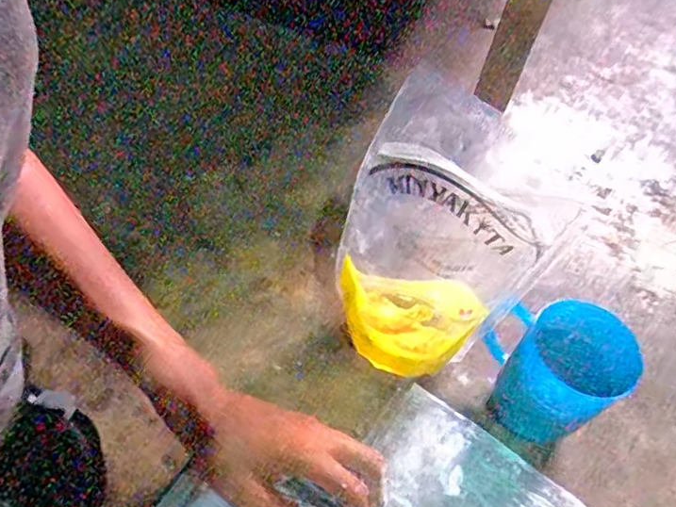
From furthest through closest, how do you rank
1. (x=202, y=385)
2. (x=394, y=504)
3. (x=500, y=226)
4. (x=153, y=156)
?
(x=153, y=156)
(x=394, y=504)
(x=202, y=385)
(x=500, y=226)

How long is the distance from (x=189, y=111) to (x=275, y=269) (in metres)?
0.164

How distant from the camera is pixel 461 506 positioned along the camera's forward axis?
1.471 ft

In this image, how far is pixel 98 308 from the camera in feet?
1.278

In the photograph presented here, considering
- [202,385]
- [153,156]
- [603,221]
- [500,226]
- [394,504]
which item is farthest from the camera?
[603,221]

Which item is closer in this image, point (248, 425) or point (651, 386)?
point (248, 425)

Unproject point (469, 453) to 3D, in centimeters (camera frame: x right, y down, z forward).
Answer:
(10.8, 16.4, 47.8)

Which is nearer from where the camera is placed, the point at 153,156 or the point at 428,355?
the point at 428,355

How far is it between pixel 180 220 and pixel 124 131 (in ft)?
0.305

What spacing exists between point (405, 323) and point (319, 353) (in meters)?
0.107

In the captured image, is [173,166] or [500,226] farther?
[173,166]

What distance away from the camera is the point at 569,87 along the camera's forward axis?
759mm

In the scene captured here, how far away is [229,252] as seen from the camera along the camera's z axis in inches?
22.04

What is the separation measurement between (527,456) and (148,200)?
0.402m

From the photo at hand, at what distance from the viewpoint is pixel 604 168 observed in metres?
0.676

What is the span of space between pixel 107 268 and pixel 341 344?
21.5cm

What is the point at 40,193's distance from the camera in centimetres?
39.2

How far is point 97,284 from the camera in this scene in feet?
1.296

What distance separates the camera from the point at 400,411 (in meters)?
0.499

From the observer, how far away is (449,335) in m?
0.455

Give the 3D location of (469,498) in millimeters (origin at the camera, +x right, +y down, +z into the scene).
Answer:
(101, 190, 452)

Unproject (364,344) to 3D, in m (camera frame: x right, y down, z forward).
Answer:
(0.023, 0.079, 0.504)

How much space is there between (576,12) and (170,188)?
0.605 meters
